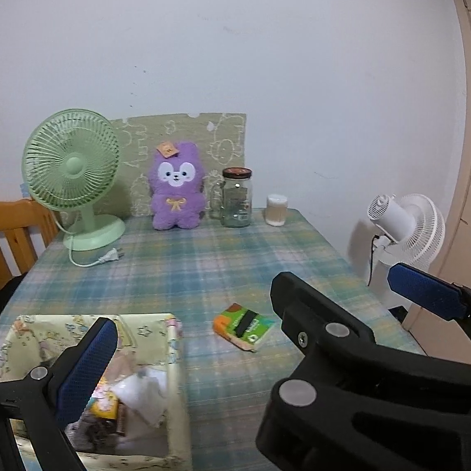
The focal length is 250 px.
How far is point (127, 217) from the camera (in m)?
0.694
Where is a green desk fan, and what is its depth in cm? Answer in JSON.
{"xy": [70, 162], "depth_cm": 40.2}
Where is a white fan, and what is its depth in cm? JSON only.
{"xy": [411, 223], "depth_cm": 61.6}
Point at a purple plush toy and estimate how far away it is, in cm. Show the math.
Pixel: (175, 177)
Edges: (150, 186), (202, 184)
Size in pixels = √((202 - 150)² + (186 - 184)²) = 52 px
Physical size ≈ 12.7 cm
Depth = focal length × physical size / size in pixels = 250 × 12.7 / 52 = 61.1 cm
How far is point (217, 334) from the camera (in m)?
0.344
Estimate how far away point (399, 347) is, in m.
0.289
